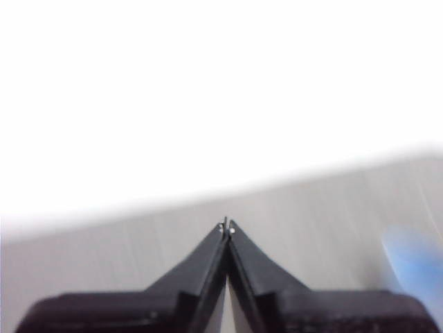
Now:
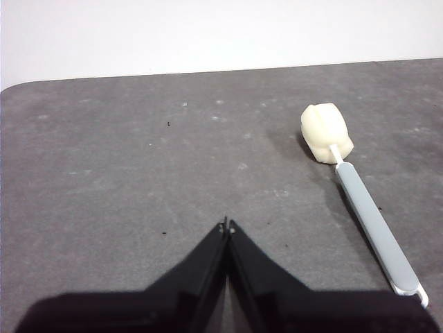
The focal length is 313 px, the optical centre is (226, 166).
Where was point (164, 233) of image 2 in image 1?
out of view
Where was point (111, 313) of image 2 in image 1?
on the gripper
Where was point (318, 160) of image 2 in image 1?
hidden
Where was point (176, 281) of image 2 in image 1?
on the gripper
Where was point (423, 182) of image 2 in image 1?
hidden
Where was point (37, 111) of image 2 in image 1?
out of view
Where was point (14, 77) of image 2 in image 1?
out of view
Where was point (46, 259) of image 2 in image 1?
out of view
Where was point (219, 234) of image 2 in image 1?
on the gripper
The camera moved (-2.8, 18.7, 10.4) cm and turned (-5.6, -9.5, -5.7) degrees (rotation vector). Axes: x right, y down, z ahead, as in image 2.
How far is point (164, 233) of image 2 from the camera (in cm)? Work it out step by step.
Same point in image 1: out of view, so can't triangulate
Estimated depth ≈ 30.0 cm
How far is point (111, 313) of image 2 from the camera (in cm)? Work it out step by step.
Same point in image 1: it moves with the camera, so can't triangulate
Estimated depth ≈ 5.3 cm
